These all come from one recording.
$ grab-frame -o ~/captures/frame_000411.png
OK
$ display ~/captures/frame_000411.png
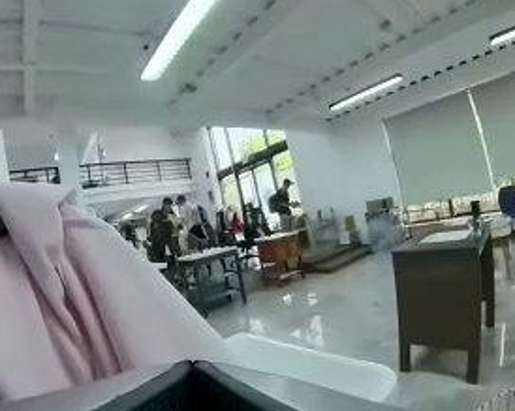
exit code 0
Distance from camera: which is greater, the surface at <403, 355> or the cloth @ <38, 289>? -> The surface at <403, 355> is farther.
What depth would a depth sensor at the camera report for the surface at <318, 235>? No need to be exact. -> Roughly 5.3 m from the viewpoint.
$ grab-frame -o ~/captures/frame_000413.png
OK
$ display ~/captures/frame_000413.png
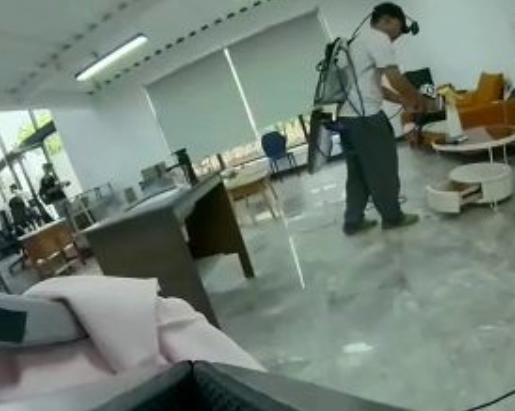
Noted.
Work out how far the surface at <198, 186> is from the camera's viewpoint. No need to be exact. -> I'd estimate 1.4 m.
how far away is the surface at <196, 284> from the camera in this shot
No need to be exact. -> Approximately 1.1 m.
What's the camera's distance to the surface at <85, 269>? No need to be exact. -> The camera is 3.3 m from the surface at <85, 269>.
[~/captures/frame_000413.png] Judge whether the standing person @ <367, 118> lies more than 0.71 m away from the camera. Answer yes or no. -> Yes
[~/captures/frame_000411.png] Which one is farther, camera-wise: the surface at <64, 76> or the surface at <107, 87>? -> That would be the surface at <107, 87>.
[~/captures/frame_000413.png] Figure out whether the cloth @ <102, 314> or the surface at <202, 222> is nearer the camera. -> The cloth @ <102, 314> is nearer the lens.
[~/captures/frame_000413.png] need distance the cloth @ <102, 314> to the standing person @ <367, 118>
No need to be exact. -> It's about 1.8 m.
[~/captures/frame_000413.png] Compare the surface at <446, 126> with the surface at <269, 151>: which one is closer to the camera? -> It looks like the surface at <446, 126> is nearer.
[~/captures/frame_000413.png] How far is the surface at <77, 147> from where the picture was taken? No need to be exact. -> 4.5 m from the camera.
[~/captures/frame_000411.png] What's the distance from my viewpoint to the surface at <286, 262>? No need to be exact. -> Looks like 4.6 m.
